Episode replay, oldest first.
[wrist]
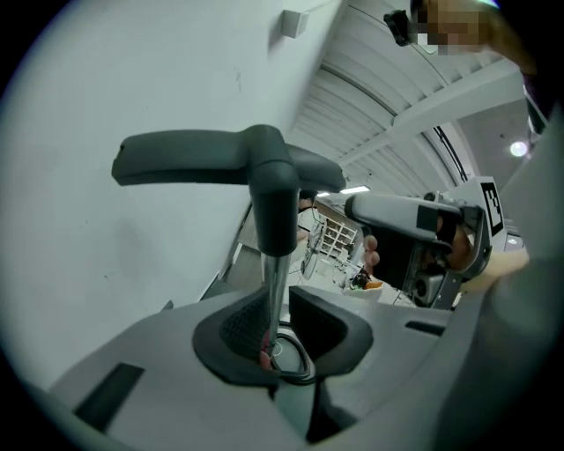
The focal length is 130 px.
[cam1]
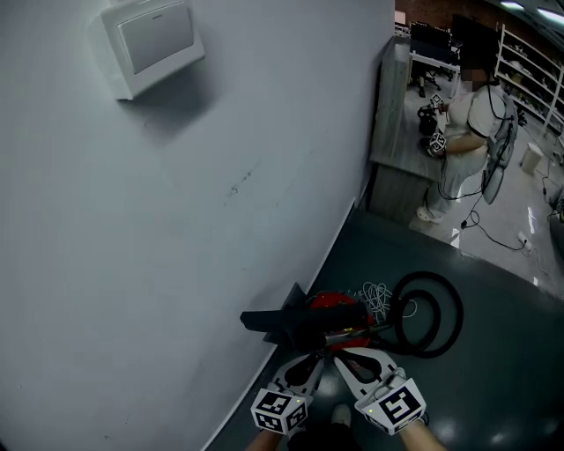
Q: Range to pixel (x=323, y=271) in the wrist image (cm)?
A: 326.9 cm
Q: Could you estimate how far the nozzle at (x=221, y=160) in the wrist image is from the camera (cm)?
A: 9.1 cm
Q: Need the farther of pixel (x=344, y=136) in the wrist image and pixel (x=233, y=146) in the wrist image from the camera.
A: pixel (x=344, y=136) in the wrist image
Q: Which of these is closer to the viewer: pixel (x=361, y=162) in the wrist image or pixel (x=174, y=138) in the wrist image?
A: pixel (x=174, y=138) in the wrist image
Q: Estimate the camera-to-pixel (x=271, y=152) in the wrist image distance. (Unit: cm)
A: 8.7 cm
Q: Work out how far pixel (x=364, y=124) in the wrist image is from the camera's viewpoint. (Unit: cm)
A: 149.1 cm
